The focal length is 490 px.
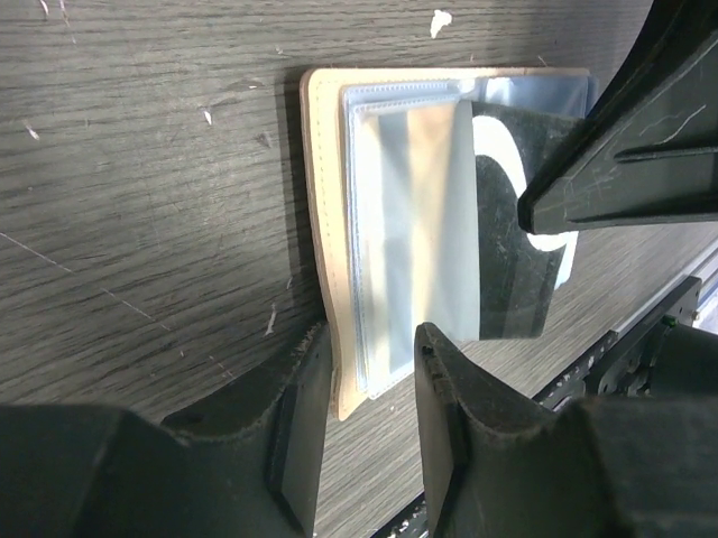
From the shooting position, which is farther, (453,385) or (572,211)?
(572,211)

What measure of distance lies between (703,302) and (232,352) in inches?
20.28

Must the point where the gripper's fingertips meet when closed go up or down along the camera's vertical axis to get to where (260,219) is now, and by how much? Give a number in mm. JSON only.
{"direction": "up", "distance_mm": 32}

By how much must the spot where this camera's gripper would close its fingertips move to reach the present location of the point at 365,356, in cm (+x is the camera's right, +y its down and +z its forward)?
(-0.1, 1.0, 0.9)

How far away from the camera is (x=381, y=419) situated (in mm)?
185

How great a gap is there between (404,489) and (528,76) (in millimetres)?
177

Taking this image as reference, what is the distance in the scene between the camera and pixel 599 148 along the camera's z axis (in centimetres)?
15.8

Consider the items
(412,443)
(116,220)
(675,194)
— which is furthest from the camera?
(412,443)

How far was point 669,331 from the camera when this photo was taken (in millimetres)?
358

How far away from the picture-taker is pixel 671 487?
0.098 feet

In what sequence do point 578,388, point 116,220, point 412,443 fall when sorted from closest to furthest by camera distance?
point 116,220, point 412,443, point 578,388

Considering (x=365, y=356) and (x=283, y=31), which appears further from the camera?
(x=365, y=356)

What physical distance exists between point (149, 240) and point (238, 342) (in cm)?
3.7

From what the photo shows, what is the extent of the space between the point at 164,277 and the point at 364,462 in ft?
0.360

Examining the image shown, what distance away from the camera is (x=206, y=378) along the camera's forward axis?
0.130 metres

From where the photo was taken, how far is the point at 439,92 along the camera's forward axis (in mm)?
152

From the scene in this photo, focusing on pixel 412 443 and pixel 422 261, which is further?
pixel 412 443

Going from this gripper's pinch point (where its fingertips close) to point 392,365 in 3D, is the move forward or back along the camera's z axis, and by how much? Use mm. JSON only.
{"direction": "forward", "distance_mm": 20}

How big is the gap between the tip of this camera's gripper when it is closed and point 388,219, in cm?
3.5

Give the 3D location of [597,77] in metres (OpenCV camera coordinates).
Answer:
(0.113, -0.090, 0.224)

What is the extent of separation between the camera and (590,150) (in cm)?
15.8

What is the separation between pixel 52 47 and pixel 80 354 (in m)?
0.062

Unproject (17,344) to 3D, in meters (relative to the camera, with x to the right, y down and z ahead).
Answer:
(-0.069, 0.015, 0.100)

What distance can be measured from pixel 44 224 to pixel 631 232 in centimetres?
31.6

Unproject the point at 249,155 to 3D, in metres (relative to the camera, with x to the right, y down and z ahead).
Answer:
(-0.027, -0.028, 0.122)

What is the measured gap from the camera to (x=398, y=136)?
0.145 metres

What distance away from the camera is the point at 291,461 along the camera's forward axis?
0.082 meters
